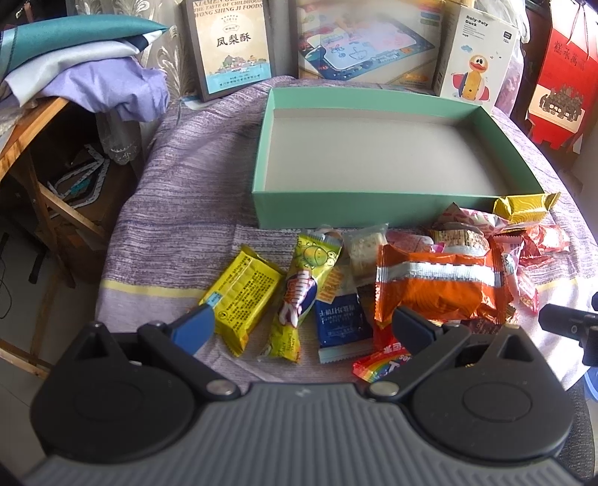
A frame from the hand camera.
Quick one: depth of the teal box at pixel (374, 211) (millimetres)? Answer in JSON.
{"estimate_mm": 279}
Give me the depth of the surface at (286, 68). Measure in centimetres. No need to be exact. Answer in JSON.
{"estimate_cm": 53}
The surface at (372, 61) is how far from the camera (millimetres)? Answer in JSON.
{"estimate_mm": 492}
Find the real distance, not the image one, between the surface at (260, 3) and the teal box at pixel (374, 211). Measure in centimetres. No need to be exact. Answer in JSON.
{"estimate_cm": 48}
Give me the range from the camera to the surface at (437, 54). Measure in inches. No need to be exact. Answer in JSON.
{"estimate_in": 18}
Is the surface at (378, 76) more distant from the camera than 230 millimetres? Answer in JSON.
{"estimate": true}
